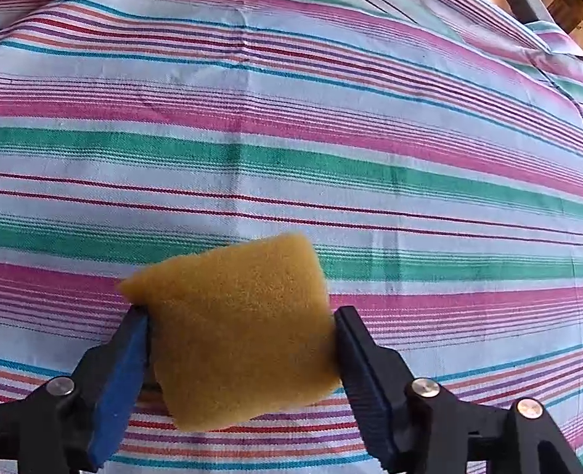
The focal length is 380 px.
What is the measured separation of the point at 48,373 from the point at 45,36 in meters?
0.160

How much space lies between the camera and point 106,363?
0.081 m

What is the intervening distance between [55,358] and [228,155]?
11.0 centimetres

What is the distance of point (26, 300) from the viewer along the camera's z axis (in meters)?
0.118

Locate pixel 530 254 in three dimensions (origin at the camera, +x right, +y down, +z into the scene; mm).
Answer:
(145, 13, 196)

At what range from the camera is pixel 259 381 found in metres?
0.102

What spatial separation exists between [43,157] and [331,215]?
13.0 cm

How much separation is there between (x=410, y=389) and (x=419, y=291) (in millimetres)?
94

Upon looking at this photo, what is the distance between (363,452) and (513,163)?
19.3 centimetres

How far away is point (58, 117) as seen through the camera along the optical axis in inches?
5.56

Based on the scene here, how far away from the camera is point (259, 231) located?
0.506ft

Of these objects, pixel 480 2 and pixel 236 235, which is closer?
pixel 236 235

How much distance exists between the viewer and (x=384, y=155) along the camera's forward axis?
0.599 ft

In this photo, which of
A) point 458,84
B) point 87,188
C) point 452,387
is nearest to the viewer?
point 87,188

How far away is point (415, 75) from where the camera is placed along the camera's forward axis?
8.31 inches

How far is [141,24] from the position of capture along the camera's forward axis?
6.58 inches

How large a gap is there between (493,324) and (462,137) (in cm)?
10.8

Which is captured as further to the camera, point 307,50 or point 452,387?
point 307,50

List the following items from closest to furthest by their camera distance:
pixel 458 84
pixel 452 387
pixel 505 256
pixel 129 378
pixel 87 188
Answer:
pixel 129 378 < pixel 87 188 < pixel 452 387 < pixel 505 256 < pixel 458 84

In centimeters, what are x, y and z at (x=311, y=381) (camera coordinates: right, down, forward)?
(0.7, 4.2, 10.5)

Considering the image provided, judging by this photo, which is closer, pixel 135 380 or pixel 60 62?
pixel 135 380

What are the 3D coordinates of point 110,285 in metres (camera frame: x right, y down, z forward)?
(-0.068, 0.019, 0.131)

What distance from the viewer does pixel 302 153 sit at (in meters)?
0.169
